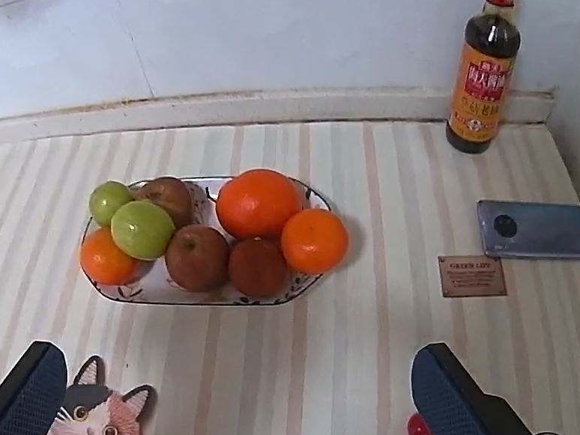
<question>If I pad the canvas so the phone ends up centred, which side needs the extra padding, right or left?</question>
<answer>right</answer>
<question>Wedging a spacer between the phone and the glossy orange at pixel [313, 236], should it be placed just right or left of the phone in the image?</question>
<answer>left</answer>
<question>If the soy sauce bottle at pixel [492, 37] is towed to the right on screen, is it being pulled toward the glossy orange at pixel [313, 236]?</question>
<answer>no</answer>
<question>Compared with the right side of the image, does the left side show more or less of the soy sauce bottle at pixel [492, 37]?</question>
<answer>less</answer>
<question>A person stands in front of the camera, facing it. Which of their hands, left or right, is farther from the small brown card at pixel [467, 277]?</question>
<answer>right</answer>
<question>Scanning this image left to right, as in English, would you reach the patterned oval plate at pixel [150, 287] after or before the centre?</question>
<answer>before</answer>
